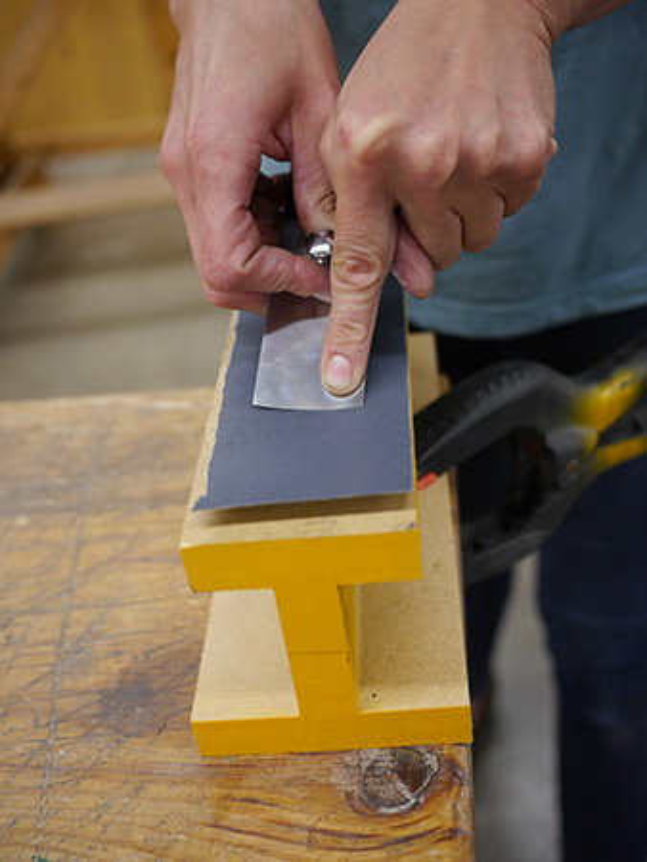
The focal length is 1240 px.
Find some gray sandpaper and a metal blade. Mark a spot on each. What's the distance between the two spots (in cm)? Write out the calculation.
Gray sandpaper: at (314, 435), depth ≈ 43.7 cm
Metal blade: at (295, 359), depth ≈ 47.1 cm
Gap across the image ≈ 3.0 cm
Depth gap = 47.1 - 43.7 = 3.4 cm
Straight-line distance = √(gap across the image² + depth gap²) = √(3.0² + 3.4²) = 4.5 cm
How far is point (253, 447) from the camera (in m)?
0.43
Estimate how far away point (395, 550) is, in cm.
40.7
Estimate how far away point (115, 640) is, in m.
0.51
